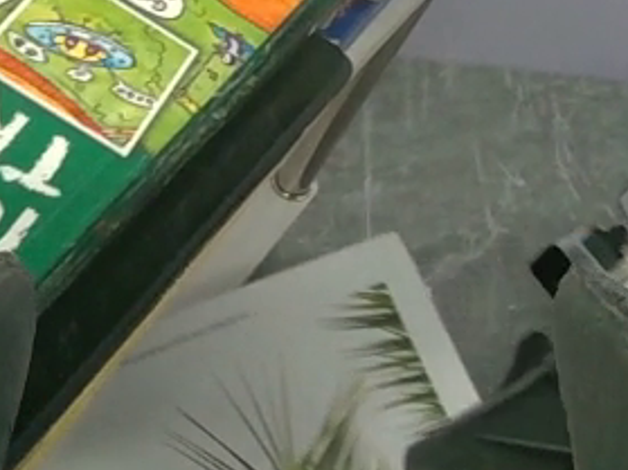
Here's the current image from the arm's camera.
Prompt: How far into the scene is the spot at 118,106, counting from the camera?
Response: 21.1 centimetres

Prompt: How distant is the spot at 102,66 from the spot at 48,399?
Response: 7.8 centimetres

Prompt: nearer the camera? the spot at 102,66 or the spot at 102,363
Response: The spot at 102,66

Prompt: From where this photo was taken, how far away is the spot at 48,399?
Response: 22.8 centimetres

Prompt: Need depth of the spot at 70,205 from the camera.
Response: 19.4 centimetres

Prompt: What's the depth to the spot at 534,129?
Response: 94.7 centimetres

Prompt: What's the distance from my viewpoint to the spot at 113,199?
Response: 20.0 centimetres

